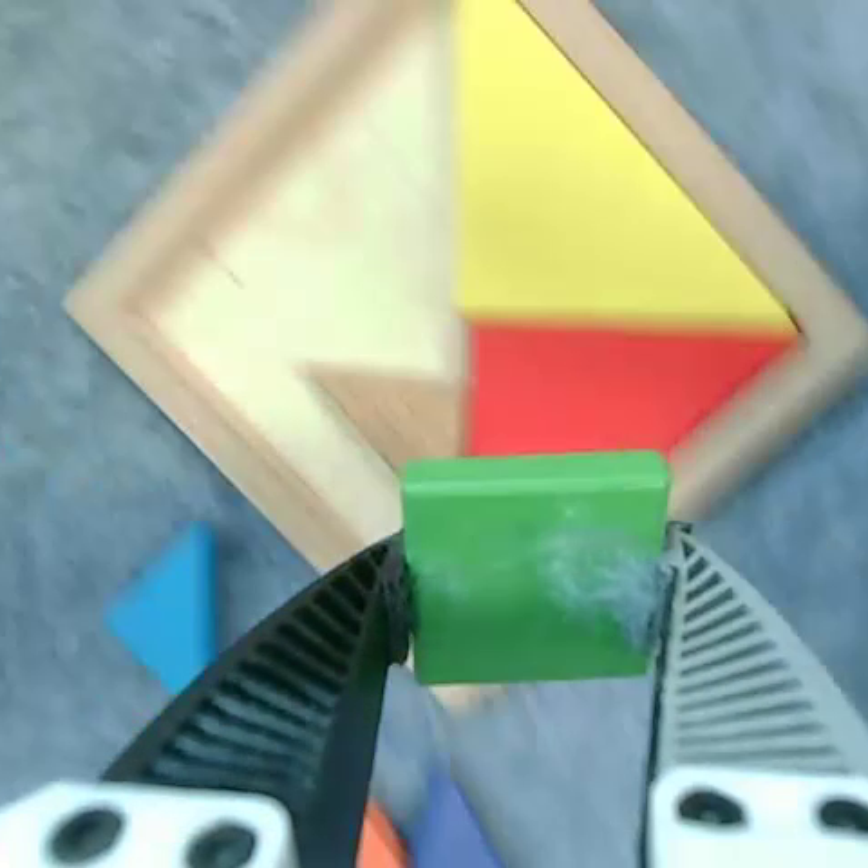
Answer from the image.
Operator: To make the blue triangle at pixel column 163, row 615's bounding box enclose the green square as well, do you extend it on the left or right side?
Robot: right
Operator: Which side edge of the image, left or right, would the blue triangle reach first if pushed sideways along the shortest route out?
Robot: left
Operator: If the gripper traveled in a straight line from the camera to each object, which trip would be shorter, the green square or the blue triangle?
Robot: the green square
